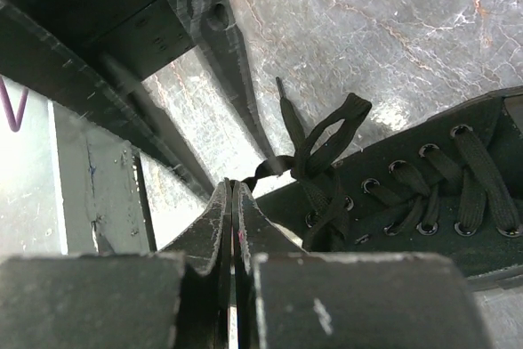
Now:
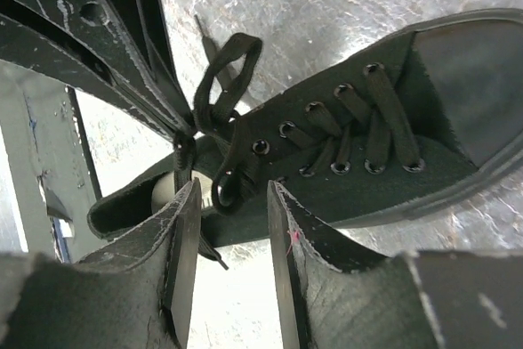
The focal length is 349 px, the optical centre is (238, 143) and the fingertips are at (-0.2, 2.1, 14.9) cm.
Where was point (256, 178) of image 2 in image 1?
[347, 234]
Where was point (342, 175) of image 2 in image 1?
[429, 236]
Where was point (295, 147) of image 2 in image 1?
[382, 204]
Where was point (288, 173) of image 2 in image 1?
[374, 230]
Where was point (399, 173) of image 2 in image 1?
[494, 237]
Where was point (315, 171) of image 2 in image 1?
[401, 230]
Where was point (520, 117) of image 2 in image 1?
out of view
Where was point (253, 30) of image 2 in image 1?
[322, 91]
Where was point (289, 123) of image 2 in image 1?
[373, 180]
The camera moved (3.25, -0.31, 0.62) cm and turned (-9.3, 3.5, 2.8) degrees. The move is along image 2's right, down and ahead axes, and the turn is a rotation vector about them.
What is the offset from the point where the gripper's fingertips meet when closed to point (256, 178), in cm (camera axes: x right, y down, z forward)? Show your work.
In image 1: (347, 234)
Lens distortion: small
Without the rotation = (347, 234) rotated by (9.3, -3.5, -2.8) degrees = (324, 170)
Parallax in x = 324 − 256 = 68 px
Pixels from centre = 324 − 238 = 86 px
Depth = (focal length × move right − pixels from centre × move ahead) ÷ parallax = (349 × 3.25 − 86 × 0.62) ÷ 68 = (1134.25 − 53.32) ÷ 68 = 1080.93 ÷ 68 = 15.9 cm
Right of the camera = (x − centre x) × depth ÷ focal length = (256 − 238) × 15.9 ÷ 349 = 0.8 cm
Down from the camera = (y − centre y) × depth ÷ focal length = (178 − 143) × 15.9 ÷ 349 = 1.6 cm
Offset = (right, down, depth) − fingertips = (0.8, 1.6, 15.9) − (-0.2, 2.1, 14.9) = (1.0, -0.5, 1.0) cm
Between the fingers? maybe
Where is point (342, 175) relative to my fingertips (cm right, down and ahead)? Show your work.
In image 1: (429, 236)
Lens distortion: small
Without the rotation = (429, 236) rotated by (9.3, -3.5, -2.8) degrees = (400, 167)
Parallax in x = 400 − 342 = 58 px
Pixels from centre = 400 − 238 = 162 px
Depth = (focal length × move right − pixels from centre × move ahead) ÷ parallax = (349 × 3.25 − 162 × 0.62) ÷ 58 = (1134.25 − 100.44) ÷ 58 = 1033.81 ÷ 58 = 17.8 cm
Right of the camera = (x − centre x) × depth ÷ focal length = (342 − 238) × 17.8 ÷ 349 = 5.3 cm
Down from the camera = (y − centre y) × depth ÷ focal length = (175 − 143) × 17.8 ÷ 349 = 1.6 cm
Offset = (right, down, depth) − fingertips = (5.3, 1.6, 17.8) − (-0.2, 2.1, 14.9) = (5.5, -0.5, 2.9) cm
Between the fingers? no
